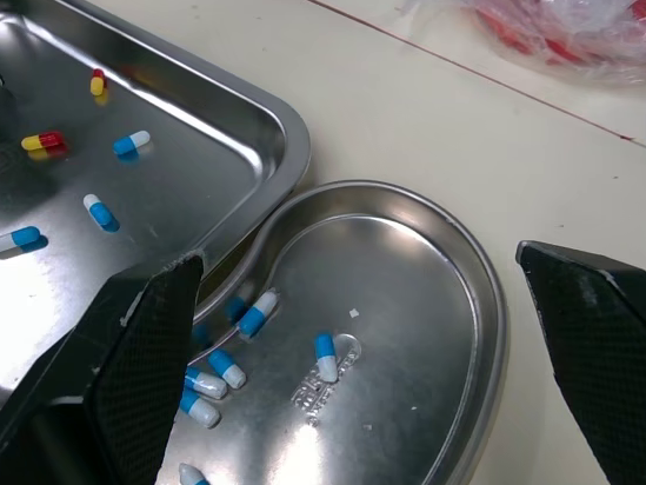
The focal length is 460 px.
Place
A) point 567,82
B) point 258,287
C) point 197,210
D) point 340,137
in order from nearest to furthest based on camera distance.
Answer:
point 258,287
point 197,210
point 340,137
point 567,82

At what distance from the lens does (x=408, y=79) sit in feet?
0.969

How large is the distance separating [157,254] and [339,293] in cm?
8.9

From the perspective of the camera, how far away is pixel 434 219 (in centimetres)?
21.1

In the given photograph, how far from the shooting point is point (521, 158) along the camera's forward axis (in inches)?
10.13

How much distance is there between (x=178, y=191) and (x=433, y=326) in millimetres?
145

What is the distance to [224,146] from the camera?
259 mm

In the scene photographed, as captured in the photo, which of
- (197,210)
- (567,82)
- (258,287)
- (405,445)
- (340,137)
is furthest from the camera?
(567,82)

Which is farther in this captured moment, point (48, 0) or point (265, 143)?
point (48, 0)

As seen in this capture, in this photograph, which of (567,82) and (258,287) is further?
(567,82)

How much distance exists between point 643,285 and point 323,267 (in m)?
0.153

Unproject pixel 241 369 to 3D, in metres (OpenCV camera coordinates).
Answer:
(-0.033, 0.052, 0.189)

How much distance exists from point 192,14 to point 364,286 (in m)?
0.252

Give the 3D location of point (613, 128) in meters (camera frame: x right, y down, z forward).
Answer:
(0.175, -0.068, 0.272)

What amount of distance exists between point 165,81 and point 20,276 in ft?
0.447

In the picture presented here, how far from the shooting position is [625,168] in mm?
255

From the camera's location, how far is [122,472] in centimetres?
6.3

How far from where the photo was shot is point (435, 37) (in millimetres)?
323

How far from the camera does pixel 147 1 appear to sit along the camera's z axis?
341mm

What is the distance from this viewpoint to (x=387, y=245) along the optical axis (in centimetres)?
21.7

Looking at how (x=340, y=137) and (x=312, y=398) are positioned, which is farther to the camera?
(x=340, y=137)

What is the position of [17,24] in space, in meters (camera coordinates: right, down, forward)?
(-0.221, -0.157, 0.322)
